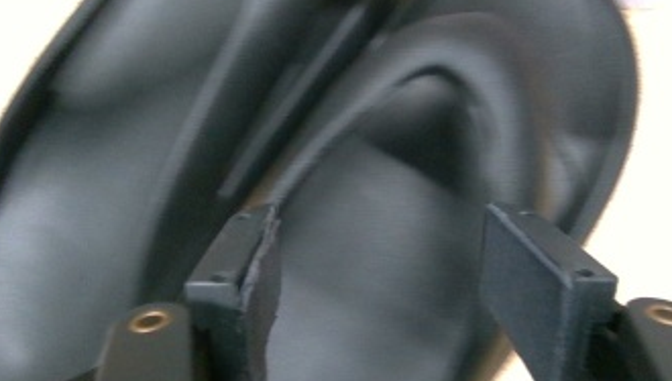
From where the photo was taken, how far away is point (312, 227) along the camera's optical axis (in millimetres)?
179

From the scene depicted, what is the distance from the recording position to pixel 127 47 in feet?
0.587

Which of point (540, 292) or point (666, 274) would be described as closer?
point (540, 292)

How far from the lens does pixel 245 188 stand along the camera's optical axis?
0.169 m

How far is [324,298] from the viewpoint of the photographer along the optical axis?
0.568 feet

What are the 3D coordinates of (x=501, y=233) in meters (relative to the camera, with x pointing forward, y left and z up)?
(0.091, -0.035, -0.009)

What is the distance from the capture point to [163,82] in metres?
0.181

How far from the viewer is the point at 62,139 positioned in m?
0.182

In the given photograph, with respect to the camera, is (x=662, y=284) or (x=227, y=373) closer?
(x=227, y=373)

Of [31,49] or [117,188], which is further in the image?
[31,49]

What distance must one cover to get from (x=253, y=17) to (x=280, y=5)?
10mm

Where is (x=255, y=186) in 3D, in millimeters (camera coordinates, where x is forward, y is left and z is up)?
(172, 31, 1)

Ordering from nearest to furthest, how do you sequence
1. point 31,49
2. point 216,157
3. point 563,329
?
point 563,329, point 216,157, point 31,49

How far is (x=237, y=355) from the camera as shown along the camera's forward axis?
0.230 feet

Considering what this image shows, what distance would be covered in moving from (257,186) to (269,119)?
0.026 metres

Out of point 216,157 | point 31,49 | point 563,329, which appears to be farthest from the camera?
point 31,49

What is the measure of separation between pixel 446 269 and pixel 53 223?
6.13 inches

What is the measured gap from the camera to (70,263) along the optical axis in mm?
173

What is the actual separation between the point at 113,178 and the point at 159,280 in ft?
0.154

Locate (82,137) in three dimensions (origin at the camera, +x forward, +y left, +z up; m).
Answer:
(0.181, 0.103, 0.021)

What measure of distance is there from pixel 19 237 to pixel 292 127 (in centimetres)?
11.8

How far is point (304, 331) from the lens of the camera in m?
0.171
